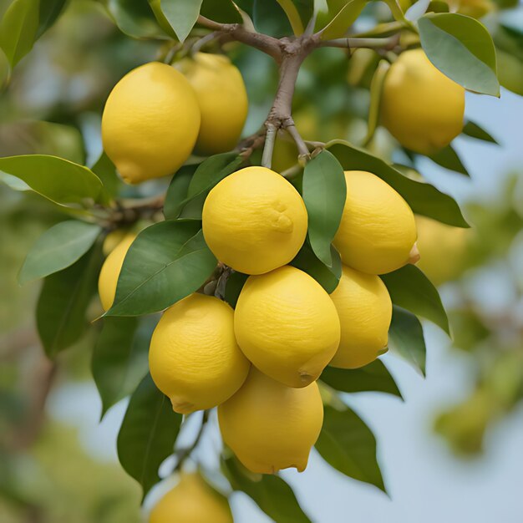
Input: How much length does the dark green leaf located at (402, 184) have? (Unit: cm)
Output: It's 10.1 cm long.
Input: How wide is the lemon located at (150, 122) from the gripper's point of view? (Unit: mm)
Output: I'd say 60 mm.
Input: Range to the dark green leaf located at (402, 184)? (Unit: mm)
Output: 734 mm.
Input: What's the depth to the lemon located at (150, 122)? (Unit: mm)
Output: Around 715 mm.
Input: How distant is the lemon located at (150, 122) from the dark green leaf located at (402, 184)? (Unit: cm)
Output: About 16.2 cm apart.
